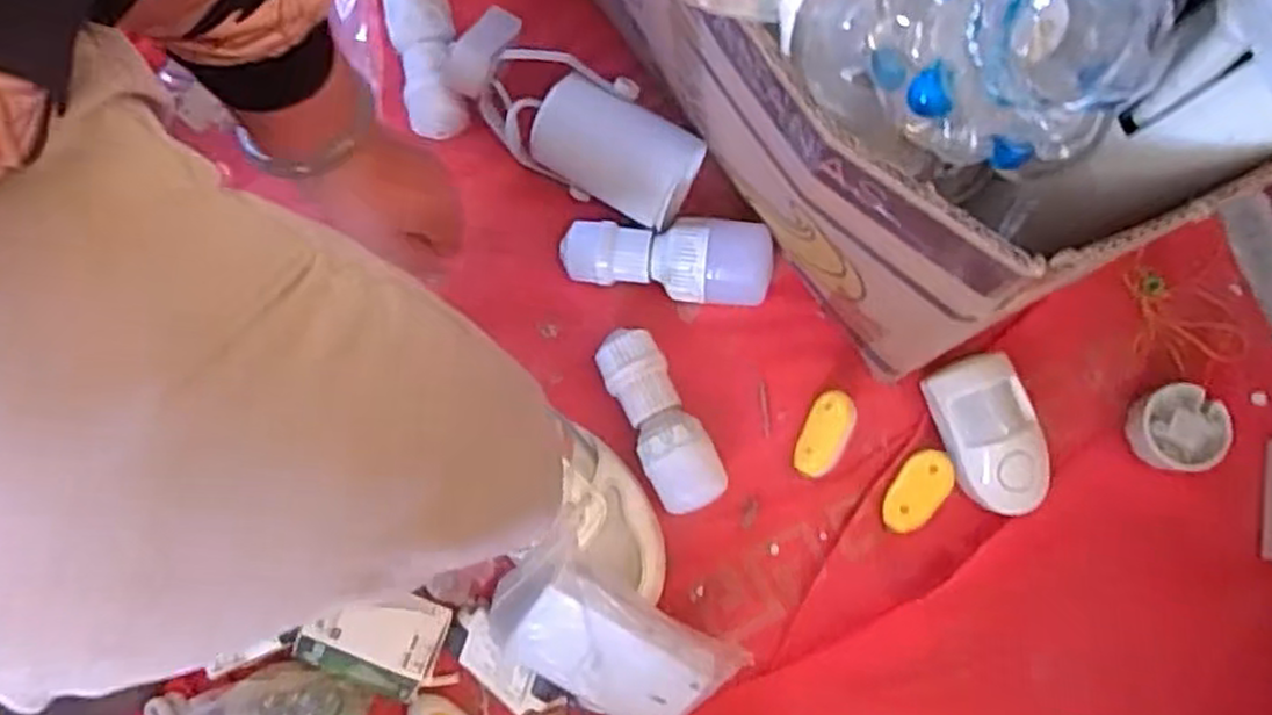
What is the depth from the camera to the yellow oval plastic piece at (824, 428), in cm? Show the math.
Opposite edges: (844, 392), (806, 477)
True size across the line of sight: about 6.4 cm
Apparent size = sqrt((844 - 806)^2 + (477 - 392)^2) = 93 px
Focal length: about 880 px
Distance = focal length * true size / apparent size = 880 * 6.4 / 93 = 60.6 cm
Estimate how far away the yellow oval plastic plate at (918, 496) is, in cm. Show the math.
Opposite edges: (945, 453), (887, 529)
True size across the line of sight: about 6.5 cm
Apparent size = sqrt((945 - 887)^2 + (529 - 453)^2) = 96 px
Distance = focal length * true size / apparent size = 880 * 6.5 / 96 = 59.6 cm
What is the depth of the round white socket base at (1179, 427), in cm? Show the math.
Opposite edges: (1124, 427), (1233, 427)
True size across the line of sight: about 7.4 cm
Apparent size = 1233 - 1124 = 109 px
Distance = focal length * true size / apparent size = 880 * 7.4 / 109 = 59.7 cm
